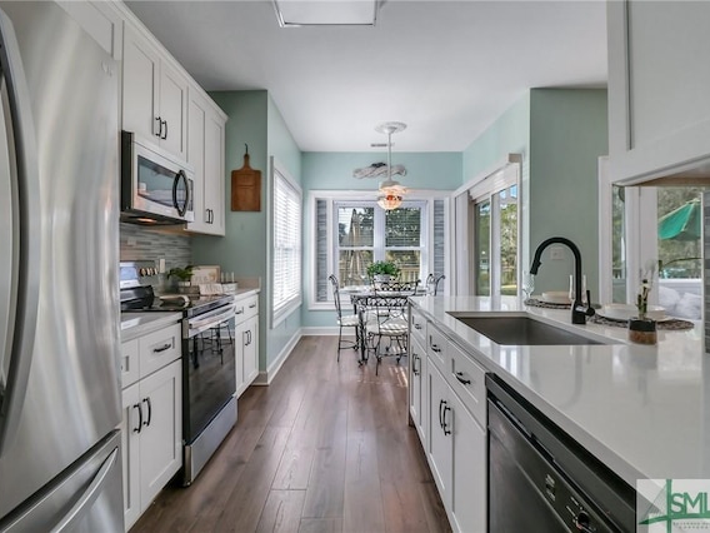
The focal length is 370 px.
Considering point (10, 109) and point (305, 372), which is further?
point (305, 372)

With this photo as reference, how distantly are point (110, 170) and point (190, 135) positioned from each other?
72.5 inches

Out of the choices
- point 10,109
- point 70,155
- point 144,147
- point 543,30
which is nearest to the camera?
point 10,109

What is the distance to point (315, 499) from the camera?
1820mm

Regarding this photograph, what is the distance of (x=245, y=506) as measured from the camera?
178 centimetres

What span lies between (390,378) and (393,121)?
9.30 feet

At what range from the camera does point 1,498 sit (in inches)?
30.9

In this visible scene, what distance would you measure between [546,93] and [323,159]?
306cm

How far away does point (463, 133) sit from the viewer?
4.66m

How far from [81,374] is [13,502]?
0.28 metres

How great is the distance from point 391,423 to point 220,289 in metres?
1.57

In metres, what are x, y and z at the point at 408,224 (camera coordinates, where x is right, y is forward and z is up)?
(0.84, 5.76, 0.65)

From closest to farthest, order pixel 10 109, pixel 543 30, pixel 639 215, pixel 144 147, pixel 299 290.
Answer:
pixel 10 109, pixel 144 147, pixel 543 30, pixel 639 215, pixel 299 290

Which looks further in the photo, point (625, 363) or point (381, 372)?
point (381, 372)

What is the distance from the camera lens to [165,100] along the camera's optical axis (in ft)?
7.95

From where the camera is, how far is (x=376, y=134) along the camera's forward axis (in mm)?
4709

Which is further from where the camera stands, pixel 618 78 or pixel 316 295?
pixel 316 295

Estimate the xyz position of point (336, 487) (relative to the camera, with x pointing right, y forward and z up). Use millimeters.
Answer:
(-91, 1913, -1138)

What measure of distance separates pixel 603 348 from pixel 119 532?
159cm

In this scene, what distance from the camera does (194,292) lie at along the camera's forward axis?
2.74m

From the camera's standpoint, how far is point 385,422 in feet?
8.72

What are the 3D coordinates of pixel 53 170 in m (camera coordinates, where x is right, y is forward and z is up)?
(-0.71, 0.89, 0.22)

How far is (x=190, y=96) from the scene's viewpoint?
9.12 ft
